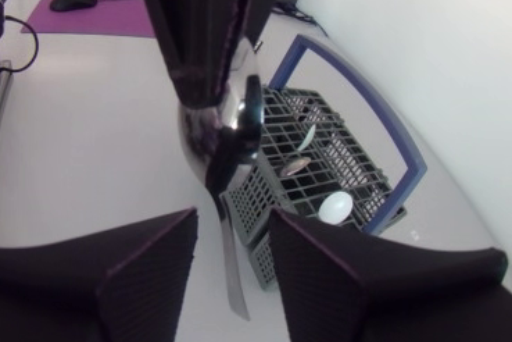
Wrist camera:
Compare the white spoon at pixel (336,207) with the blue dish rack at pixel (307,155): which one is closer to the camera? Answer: the white spoon
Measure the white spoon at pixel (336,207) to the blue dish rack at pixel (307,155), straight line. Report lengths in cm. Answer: 9cm
